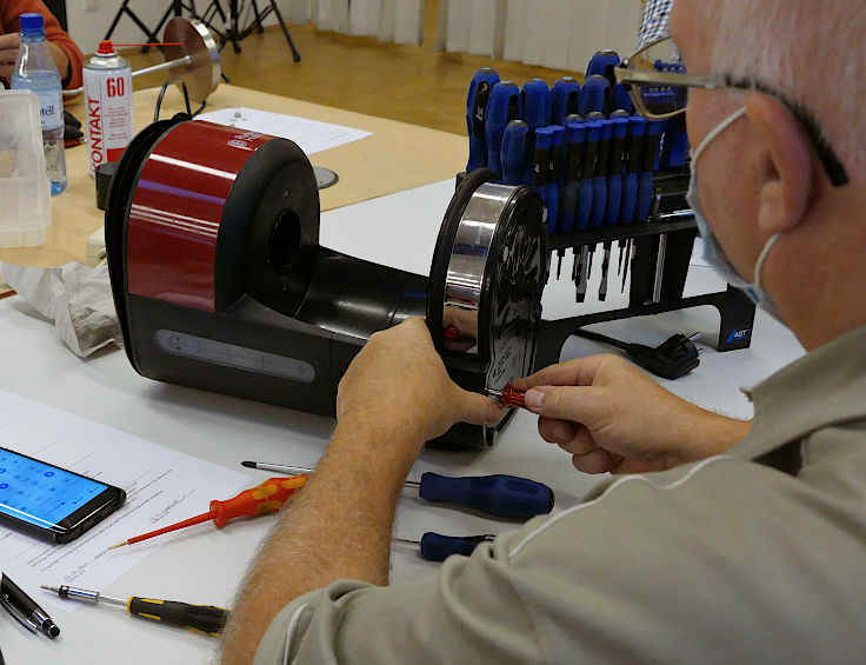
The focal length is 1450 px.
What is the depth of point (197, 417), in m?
1.165
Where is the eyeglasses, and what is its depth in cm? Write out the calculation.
Pixel: (674, 84)
Edges: (620, 62), (846, 173)
Apparent span = √((846 − 620)² + (173 − 62)²) = 252 px
Physical span ≈ 15.2 cm
Distance = focal length × physical span / apparent span = 1450 × 15.2 / 252 = 87.5 cm
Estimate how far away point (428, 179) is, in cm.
170.1
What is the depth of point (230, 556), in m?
1.010
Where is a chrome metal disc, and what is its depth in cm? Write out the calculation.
Pixel: (491, 278)
Edges: (486, 386), (493, 174)
Apparent span = √((493 − 486)² + (386 − 174)²) = 212 px
Physical span ≈ 15.7 cm
Distance = focal length × physical span / apparent span = 1450 × 15.7 / 212 = 107.4 cm
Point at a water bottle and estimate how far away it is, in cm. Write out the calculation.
Pixel: (46, 92)
Edges: (27, 14), (60, 191)
Apparent span = √((60 − 27)² + (191 − 14)²) = 180 px
Physical span ≈ 19.1 cm
Distance = focal length × physical span / apparent span = 1450 × 19.1 / 180 = 153.9 cm
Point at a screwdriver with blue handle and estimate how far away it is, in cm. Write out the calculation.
Pixel: (467, 492)
Edges: (244, 464), (552, 501)
Apparent span = √((552 − 244)² + (501 − 464)²) = 310 px
Physical span ≈ 22.6 cm
Distance = focal length × physical span / apparent span = 1450 × 22.6 / 310 = 105.7 cm
